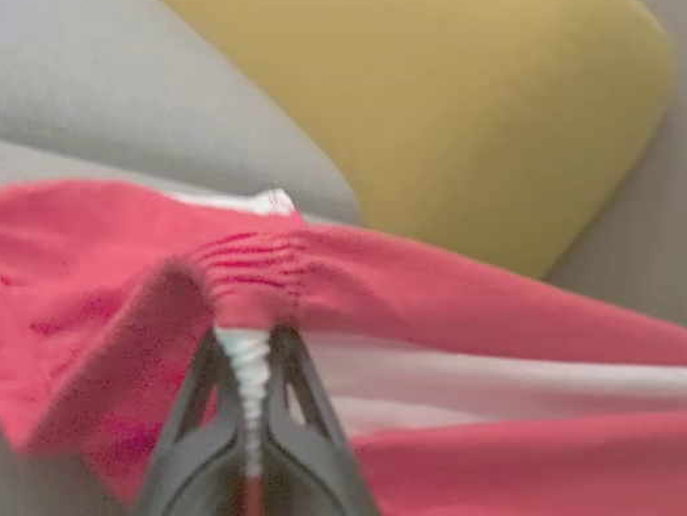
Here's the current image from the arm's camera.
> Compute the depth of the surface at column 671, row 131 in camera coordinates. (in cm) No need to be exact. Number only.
90
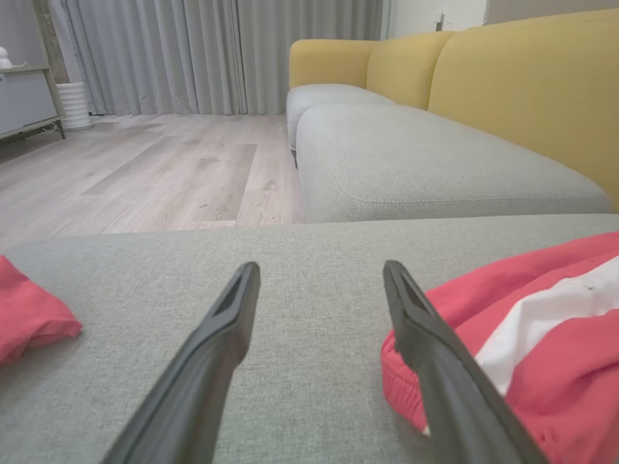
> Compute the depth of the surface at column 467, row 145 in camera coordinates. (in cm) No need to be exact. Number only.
73
